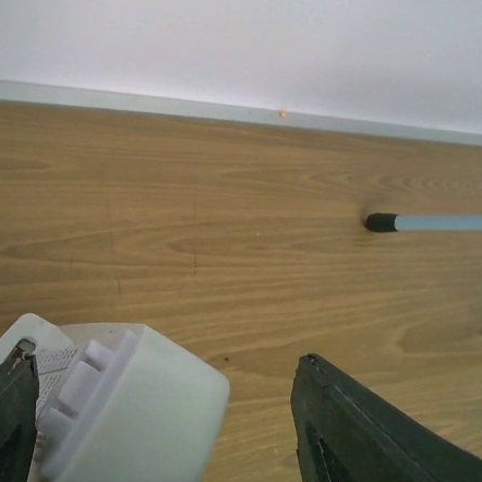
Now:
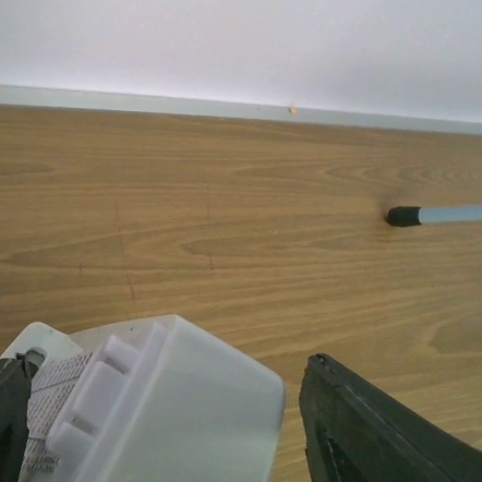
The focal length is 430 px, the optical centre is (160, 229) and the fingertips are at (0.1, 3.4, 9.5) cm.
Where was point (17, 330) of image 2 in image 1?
[11, 320]
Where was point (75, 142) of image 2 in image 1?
[71, 140]
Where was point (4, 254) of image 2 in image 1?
[0, 246]
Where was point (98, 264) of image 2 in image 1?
[88, 259]
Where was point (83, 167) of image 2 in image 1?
[77, 165]
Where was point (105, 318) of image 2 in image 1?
[93, 310]
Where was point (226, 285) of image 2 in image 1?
[208, 282]
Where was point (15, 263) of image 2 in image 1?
[10, 255]
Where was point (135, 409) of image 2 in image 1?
[108, 400]
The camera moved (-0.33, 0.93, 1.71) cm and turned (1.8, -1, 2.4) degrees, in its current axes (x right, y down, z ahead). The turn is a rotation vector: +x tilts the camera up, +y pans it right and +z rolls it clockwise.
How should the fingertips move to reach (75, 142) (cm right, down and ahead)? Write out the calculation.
Same point in image 1: (71, 140)
Lens distortion: small
Without the rotation = (71, 140) rotated by (-1.8, 1, -2.4) degrees = (76, 158)
Parallax in y = 158 - 142 = 16 px
Pixels from centre = 158 - 229 = -71 px
Depth = (focal length × move down - pixels from centre × move ahead) / parallax = (430 × 0.93 - (-71) × 1.71) / 16 = (399.9 - (-121.41)) / 16 = 521.31 / 16 = 32.6 cm
Right of the camera = (x - centre x) × depth / focal length = (75 - 160) × 32.6 / 430 = -6.4 cm
Down from the camera = (y - centre y) × depth / focal length = (142 - 229) × 32.6 / 430 = -6.6 cm
Offset = (right, down, depth) - fingertips = (-6.4, -6.6, 32.6) - (0.1, 3.4, 9.5) = (-6.5, -10.0, 23.1) cm
Between the fingers? no
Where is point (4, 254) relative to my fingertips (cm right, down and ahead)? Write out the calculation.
Same point in image 1: (0, 246)
Lens distortion: small
Without the rotation = (0, 246) rotated by (-1.8, 1, -2.4) degrees = (9, 266)
Parallax in y = 266 - 254 = 12 px
Pixels from centre = 266 - 229 = 37 px
Depth = (focal length × move down - pixels from centre × move ahead) / parallax = (430 × 0.93 - 37 × 1.71) / 12 = (399.9 - 63.27) / 12 = 336.63 / 12 = 28.1 cm
Right of the camera = (x - centre x) × depth / focal length = (4 - 160) × 28.1 / 430 = -10.2 cm
Down from the camera = (y - centre y) × depth / focal length = (254 - 229) × 28.1 / 430 = 1.6 cm
Offset = (right, down, depth) - fingertips = (-10.2, 1.6, 28.1) - (0.1, 3.4, 9.5) = (-10.3, -1.8, 18.6) cm
Between the fingers? no
